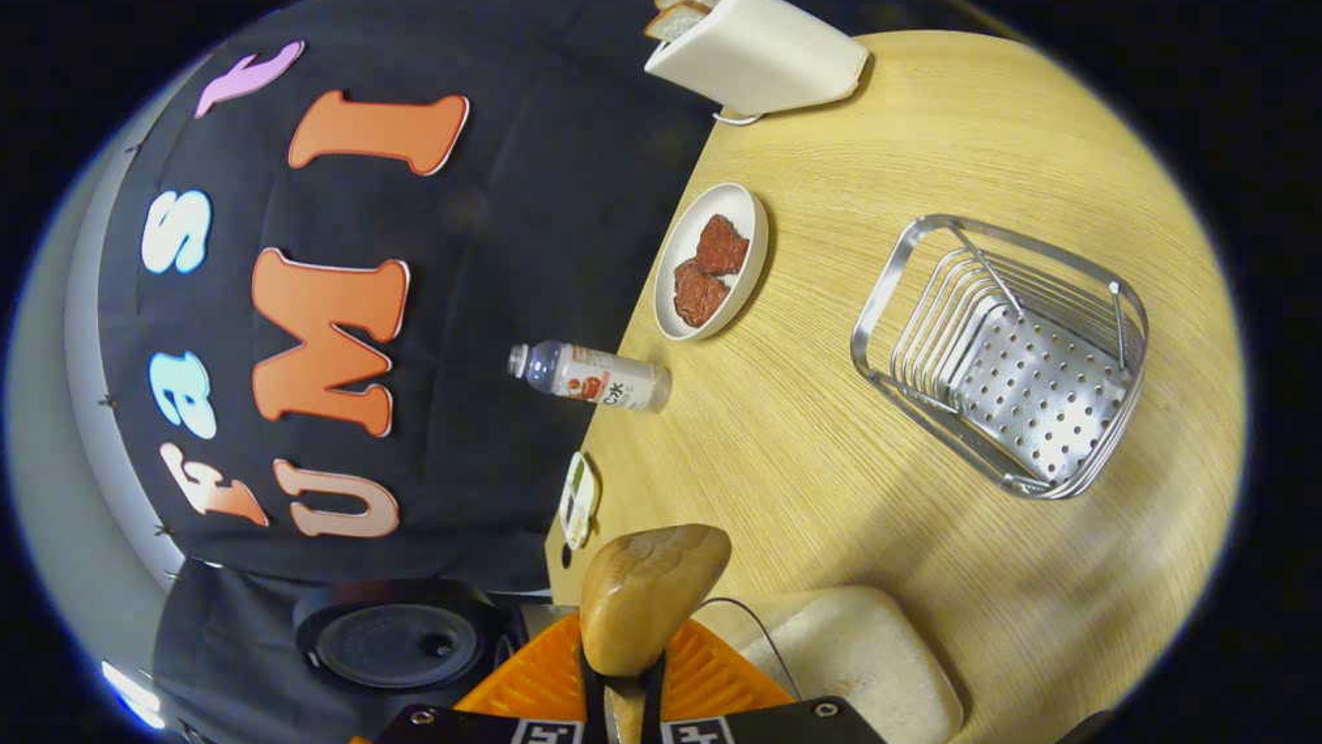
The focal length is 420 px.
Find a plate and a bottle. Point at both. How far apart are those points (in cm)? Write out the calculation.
Plate: at (708, 262), depth ≈ 42.8 cm
Bottle: at (595, 375), depth ≈ 45.3 cm
Offset across the image ≈ 19.1 cm
Depth offset = 45.3 - 42.8 = 2.5 cm
Distance = √(offset across the image² + depth offset²) = √(19.1² + 2.5²) = 19.3 cm
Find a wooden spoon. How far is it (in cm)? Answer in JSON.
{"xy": [644, 592], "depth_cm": 8.9}
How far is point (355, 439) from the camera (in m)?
0.702
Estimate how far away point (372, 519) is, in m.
0.828
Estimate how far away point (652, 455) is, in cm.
53.2
